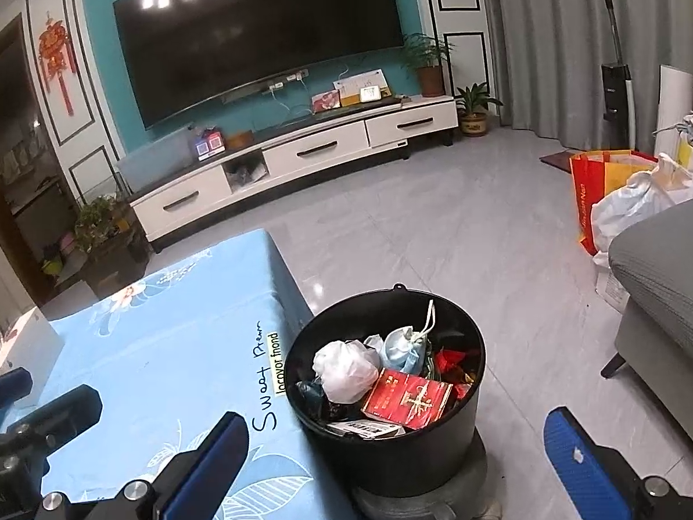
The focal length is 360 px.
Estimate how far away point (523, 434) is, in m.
0.725
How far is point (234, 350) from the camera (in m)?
0.444
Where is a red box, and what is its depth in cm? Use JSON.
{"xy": [409, 396], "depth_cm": 36.7}
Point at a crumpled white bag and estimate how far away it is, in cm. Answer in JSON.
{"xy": [347, 370], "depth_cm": 36.0}
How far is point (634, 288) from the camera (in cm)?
53.0
